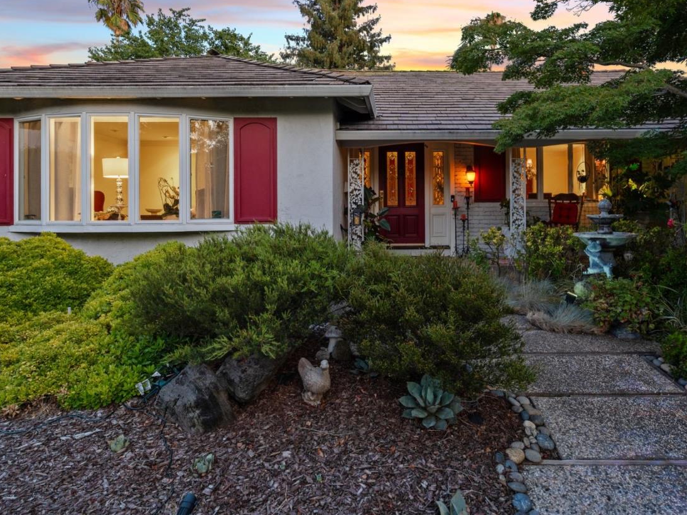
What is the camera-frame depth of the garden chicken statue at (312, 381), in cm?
283.0
